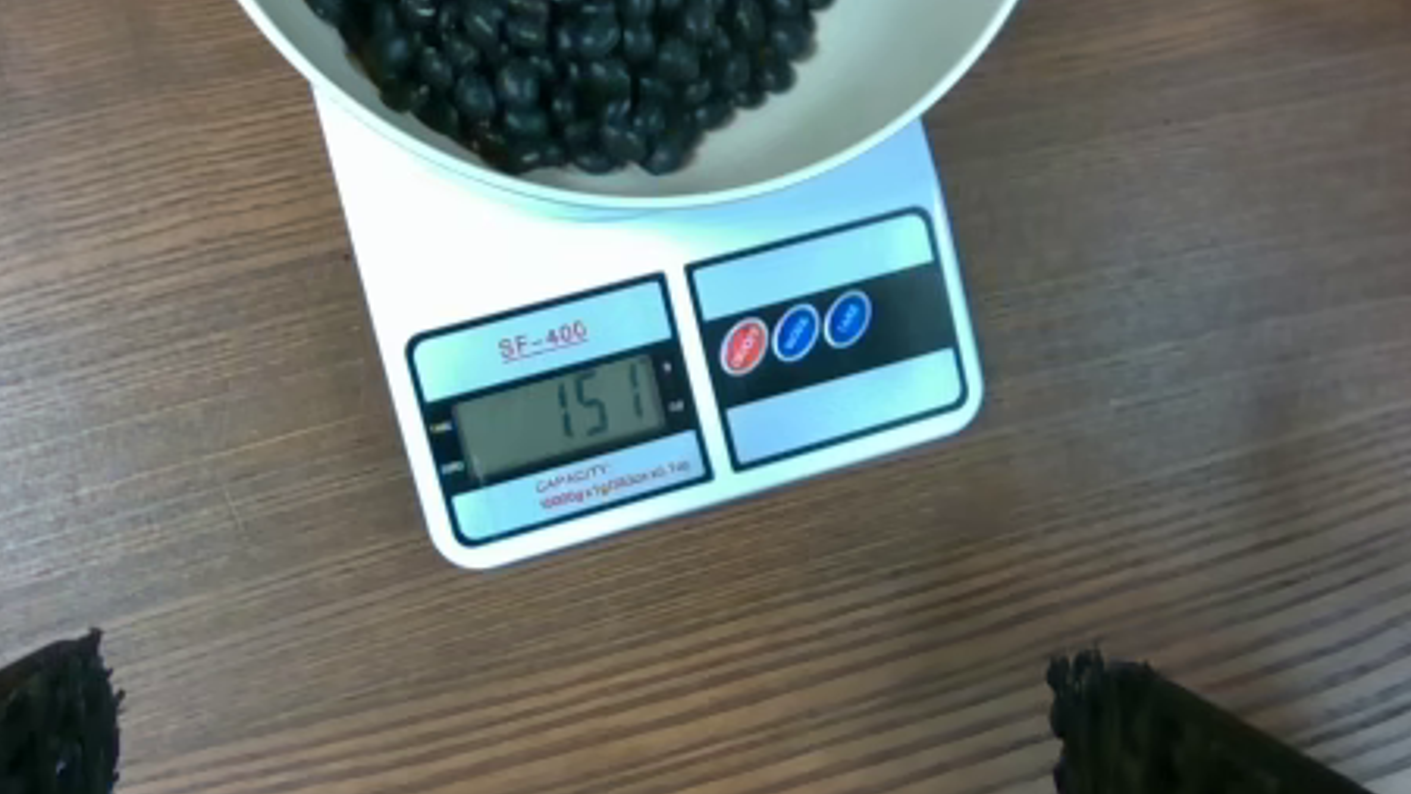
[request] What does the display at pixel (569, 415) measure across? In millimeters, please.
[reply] 22 mm
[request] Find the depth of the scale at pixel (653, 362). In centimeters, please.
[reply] 26.2 cm
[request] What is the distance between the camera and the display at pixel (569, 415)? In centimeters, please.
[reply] 26.0 cm
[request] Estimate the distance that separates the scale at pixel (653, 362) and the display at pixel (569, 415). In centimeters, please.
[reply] 2.6 cm
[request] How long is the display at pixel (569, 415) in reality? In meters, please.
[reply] 0.051 m
